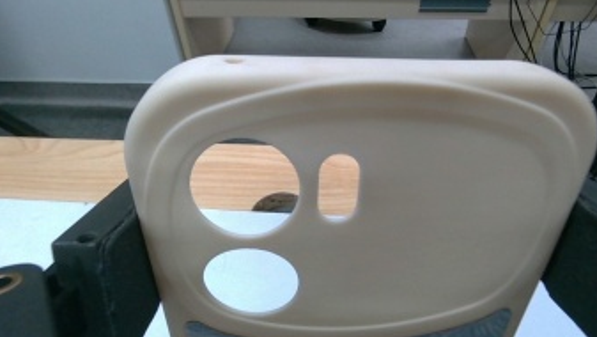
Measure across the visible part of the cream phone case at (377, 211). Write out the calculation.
True size ≈ 8.0 cm
Endpoints: (139, 211), (567, 211)
Size in pixels = 567 - 139 = 428 px
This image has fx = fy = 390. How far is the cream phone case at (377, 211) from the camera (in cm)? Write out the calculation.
Distance = focal length · true size / size in pixels = 390 · 8.0 / 428 = 7.3 cm
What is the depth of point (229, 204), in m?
0.319
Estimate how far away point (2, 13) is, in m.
1.294
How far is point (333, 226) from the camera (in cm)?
7.3
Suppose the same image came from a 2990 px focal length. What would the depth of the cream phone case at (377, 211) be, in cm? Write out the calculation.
Distance = focal length · true size / size in pixels = 2990 · 8.0 / 428 = 55.9 cm
